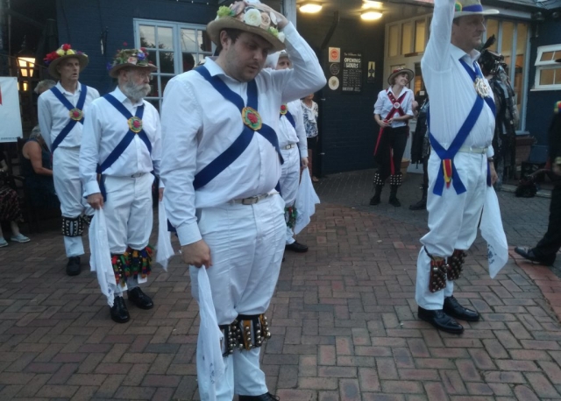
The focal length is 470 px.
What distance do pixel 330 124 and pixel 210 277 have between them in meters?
8.21

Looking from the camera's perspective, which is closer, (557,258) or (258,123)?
(258,123)

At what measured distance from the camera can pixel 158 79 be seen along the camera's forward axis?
805cm

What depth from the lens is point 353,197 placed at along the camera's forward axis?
27.2ft

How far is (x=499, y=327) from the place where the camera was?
11.6ft

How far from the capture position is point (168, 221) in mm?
2264

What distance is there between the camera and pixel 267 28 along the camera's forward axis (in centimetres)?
213

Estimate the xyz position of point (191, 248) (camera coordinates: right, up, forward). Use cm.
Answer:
(-41, -22, 217)

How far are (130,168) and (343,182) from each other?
20.9 ft

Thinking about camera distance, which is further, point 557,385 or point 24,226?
point 24,226

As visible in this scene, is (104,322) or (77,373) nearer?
(77,373)

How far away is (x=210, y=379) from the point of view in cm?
225

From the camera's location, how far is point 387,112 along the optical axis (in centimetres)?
761

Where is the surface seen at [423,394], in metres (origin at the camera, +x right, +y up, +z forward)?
(0.83, -1.13, 2.76)

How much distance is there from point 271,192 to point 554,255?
3.66m

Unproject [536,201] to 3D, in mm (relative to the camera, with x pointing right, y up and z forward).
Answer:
(4160, -21, 7707)

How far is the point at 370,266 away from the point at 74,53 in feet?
12.3

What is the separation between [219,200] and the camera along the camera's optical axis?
223 cm

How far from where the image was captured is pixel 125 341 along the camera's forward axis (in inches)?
137

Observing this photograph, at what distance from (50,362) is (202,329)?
61.4 inches

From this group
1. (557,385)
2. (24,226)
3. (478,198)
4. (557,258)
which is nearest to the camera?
(557,385)

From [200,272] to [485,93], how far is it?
2.39m

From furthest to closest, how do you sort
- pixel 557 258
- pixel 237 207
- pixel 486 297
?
pixel 557 258 → pixel 486 297 → pixel 237 207
